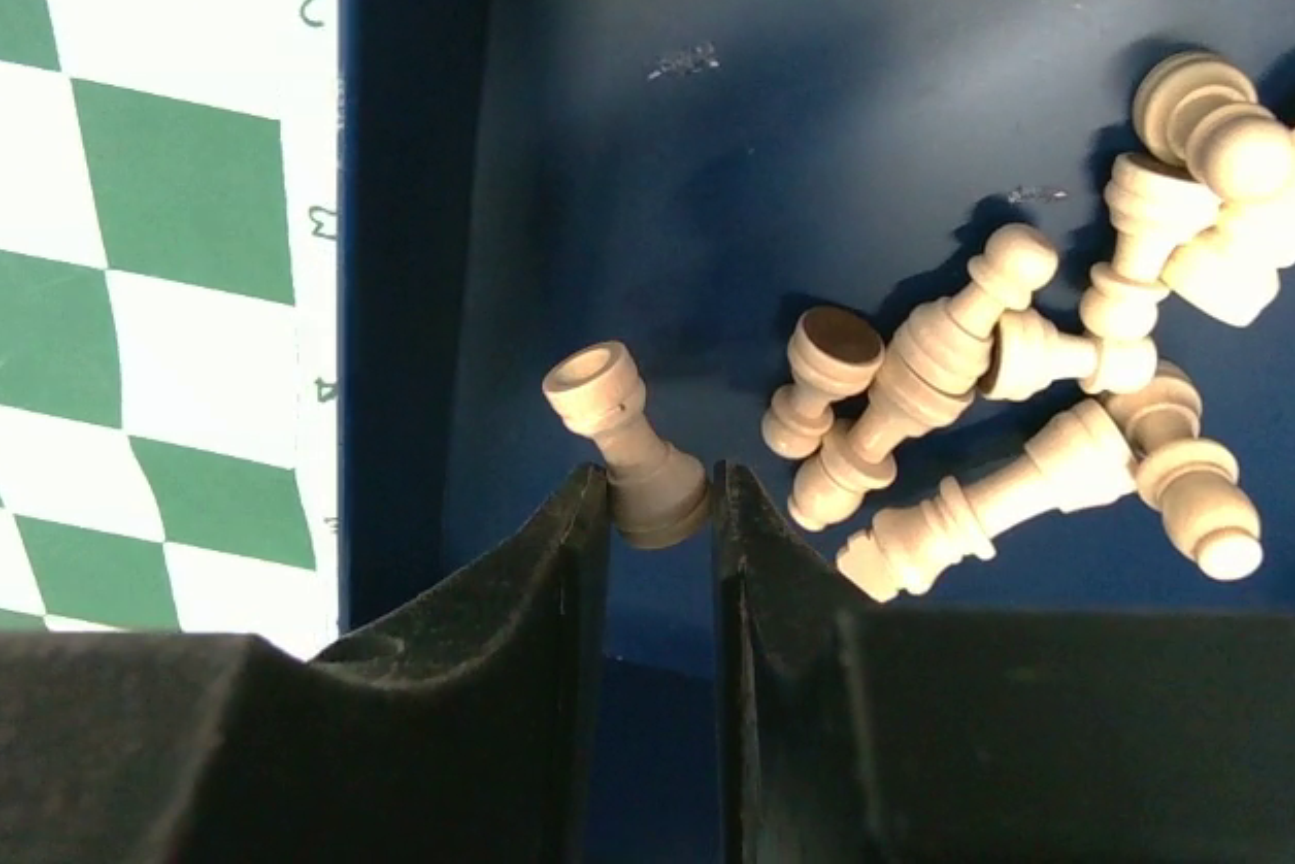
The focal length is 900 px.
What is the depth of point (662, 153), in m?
0.145
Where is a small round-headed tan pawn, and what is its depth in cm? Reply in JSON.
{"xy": [592, 388], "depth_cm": 12.8}
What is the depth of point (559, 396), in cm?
12.8
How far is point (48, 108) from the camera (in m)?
0.150
